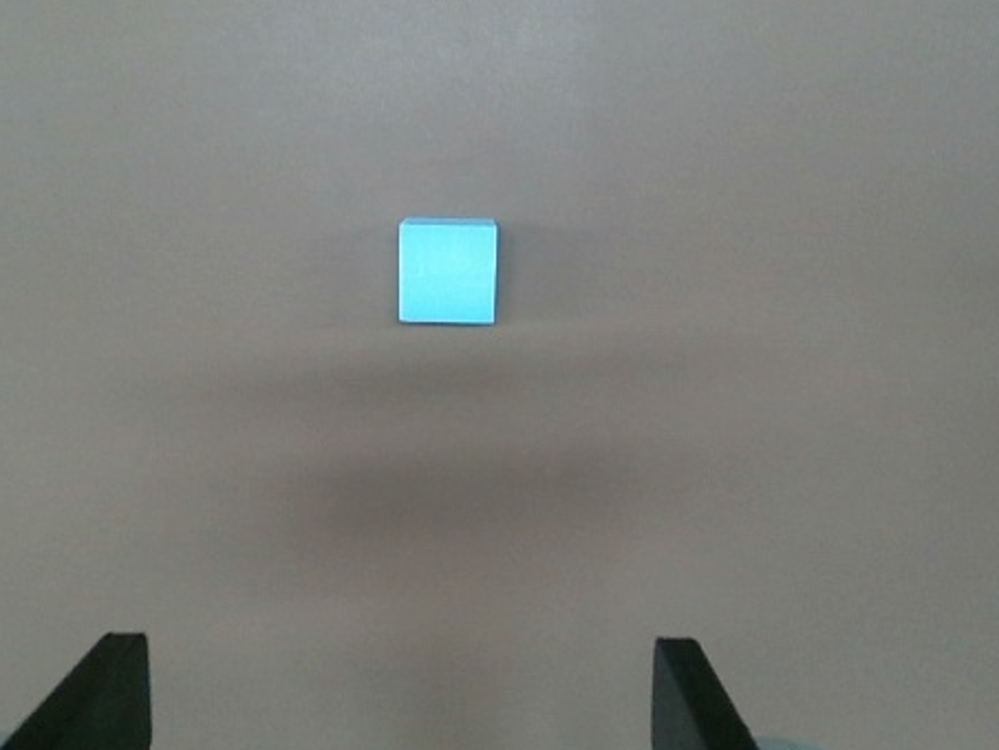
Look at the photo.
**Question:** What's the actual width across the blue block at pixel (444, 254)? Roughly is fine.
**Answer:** roughly 6 cm

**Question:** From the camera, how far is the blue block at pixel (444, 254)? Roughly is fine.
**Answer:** roughly 53 cm

